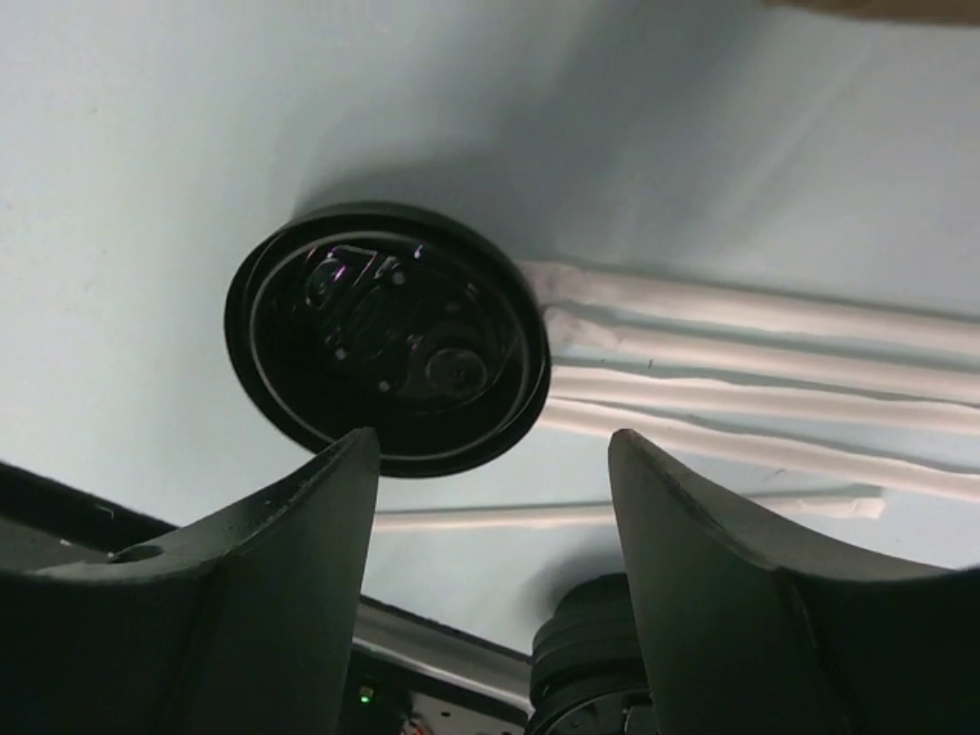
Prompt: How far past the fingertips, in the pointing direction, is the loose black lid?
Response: about 3.7 cm

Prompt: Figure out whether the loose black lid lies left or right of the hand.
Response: left

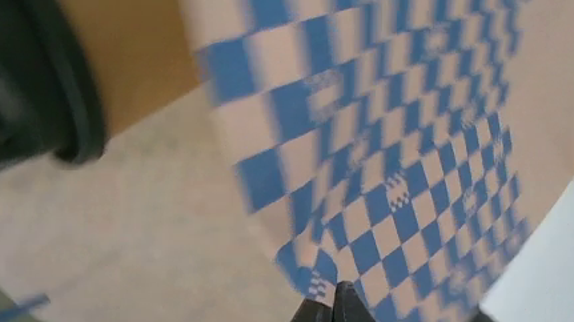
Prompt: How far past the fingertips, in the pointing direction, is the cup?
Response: about 8.3 cm

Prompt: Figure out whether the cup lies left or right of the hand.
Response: left

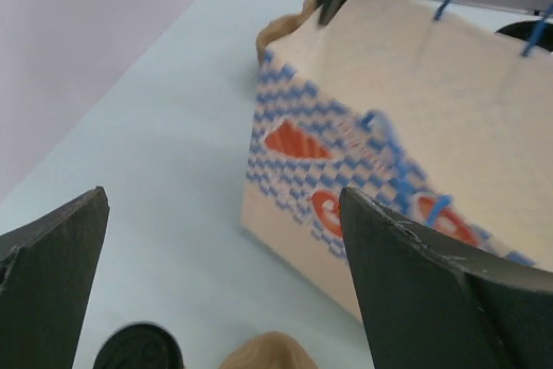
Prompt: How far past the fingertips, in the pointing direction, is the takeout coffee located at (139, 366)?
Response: about 0.7 cm

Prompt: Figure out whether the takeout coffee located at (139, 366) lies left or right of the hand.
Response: left

